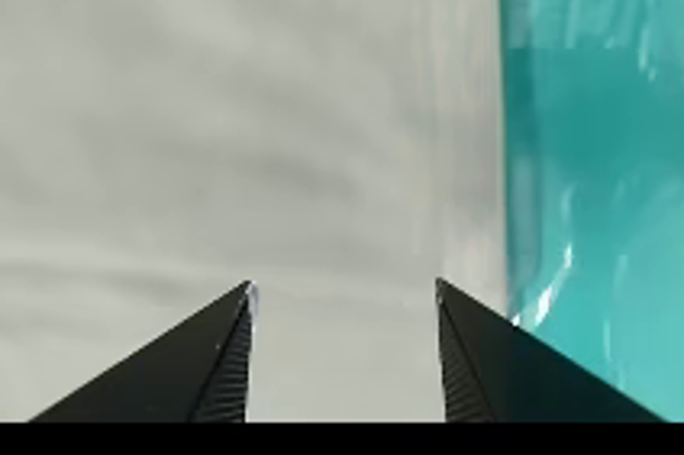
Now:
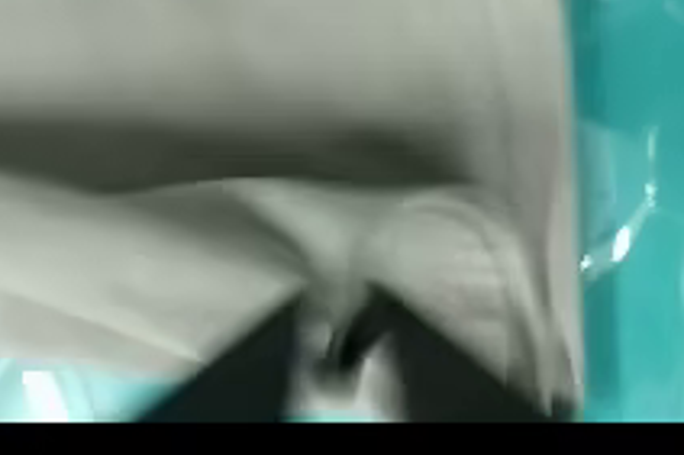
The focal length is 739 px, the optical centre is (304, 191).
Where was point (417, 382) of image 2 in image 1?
on the gripper
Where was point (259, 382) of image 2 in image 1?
on the gripper
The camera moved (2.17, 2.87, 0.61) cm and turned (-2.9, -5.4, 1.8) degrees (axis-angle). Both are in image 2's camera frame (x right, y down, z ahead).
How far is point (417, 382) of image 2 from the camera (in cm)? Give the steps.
Same point in image 1: it moves with the camera, so can't triangulate
Estimated depth ≈ 12.1 cm
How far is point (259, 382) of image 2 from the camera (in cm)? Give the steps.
Same point in image 1: it moves with the camera, so can't triangulate
Estimated depth ≈ 11.7 cm
